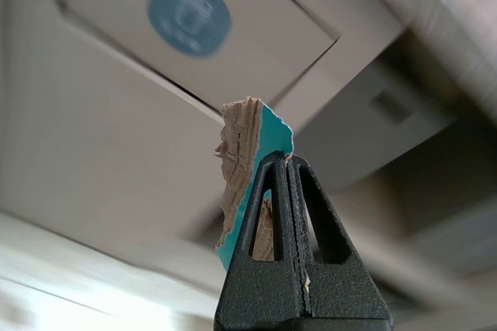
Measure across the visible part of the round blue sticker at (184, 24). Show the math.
True span ≈ 10.2 cm
Edge pixels: (151, 24), (231, 24)
Span in the image = 231 - 151 = 80 px
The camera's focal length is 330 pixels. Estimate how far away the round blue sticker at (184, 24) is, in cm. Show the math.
Distance = focal length × true span / span in the image = 330 × 10.2 / 80 = 42.1 cm
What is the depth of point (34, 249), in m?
0.77
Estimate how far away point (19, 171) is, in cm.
63.8
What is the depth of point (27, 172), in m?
0.64
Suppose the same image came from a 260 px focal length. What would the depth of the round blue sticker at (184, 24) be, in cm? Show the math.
Distance = focal length × true span / span in the image = 260 × 10.2 / 80 = 33.1 cm
